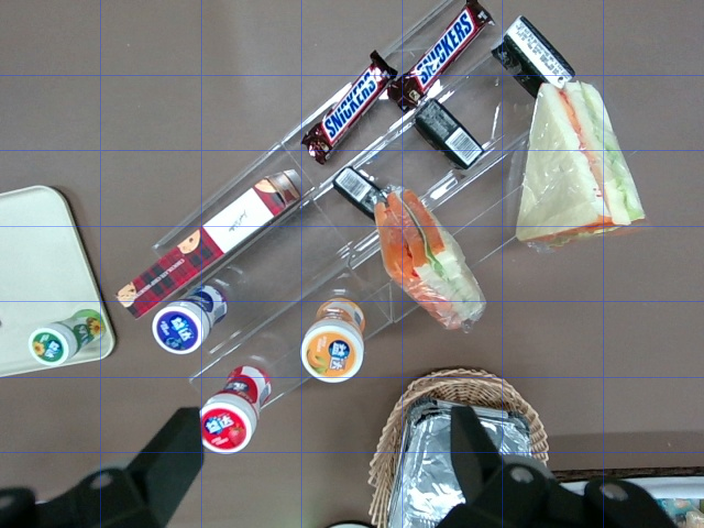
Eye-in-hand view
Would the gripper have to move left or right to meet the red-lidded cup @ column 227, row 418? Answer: Left
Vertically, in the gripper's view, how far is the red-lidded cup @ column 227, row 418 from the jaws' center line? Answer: Down 12 cm
